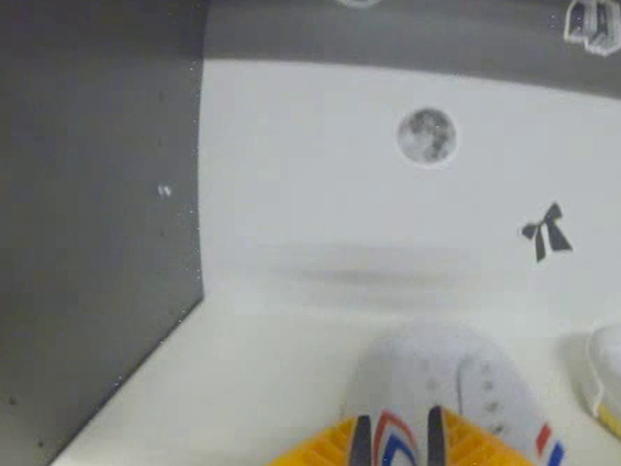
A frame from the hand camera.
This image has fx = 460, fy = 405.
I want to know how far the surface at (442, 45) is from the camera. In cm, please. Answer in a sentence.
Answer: The depth of the surface at (442, 45) is 25 centimeters.
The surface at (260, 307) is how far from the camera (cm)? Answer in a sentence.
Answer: The surface at (260, 307) has a depth from the camera of 34 centimeters.
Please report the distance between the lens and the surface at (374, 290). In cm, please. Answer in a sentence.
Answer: The range from the camera to the surface at (374, 290) is 33 centimeters.
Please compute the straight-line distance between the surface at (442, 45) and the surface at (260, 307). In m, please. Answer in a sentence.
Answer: Between the surface at (442, 45) and the surface at (260, 307), the distance is 0.25 meters.
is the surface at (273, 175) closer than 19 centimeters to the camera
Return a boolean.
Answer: False
